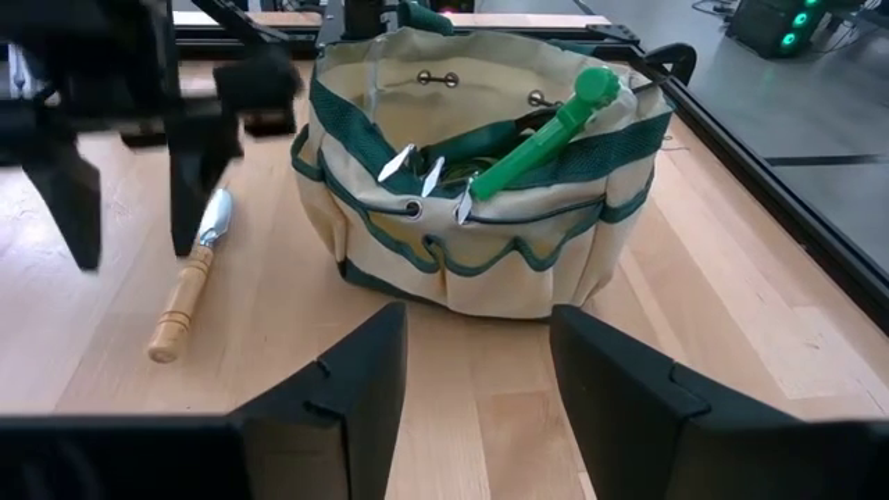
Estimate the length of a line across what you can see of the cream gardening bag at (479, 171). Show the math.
Actual size ≈ 17.5 cm
Opposite edges: (309, 124), (636, 215)
Apparent size = √((636 - 309)² + (215 - 124)²) = 339 px
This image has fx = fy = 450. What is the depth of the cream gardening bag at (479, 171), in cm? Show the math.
Distance = focal length · actual size / apparent size = 450 · 17.5 / 339 = 23.2 cm
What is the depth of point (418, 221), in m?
0.226
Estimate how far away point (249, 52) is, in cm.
55.0
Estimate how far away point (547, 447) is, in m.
0.241
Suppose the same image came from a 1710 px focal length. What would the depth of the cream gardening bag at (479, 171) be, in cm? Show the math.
Distance = focal length · actual size / apparent size = 1710 · 17.5 / 339 = 88.3 cm
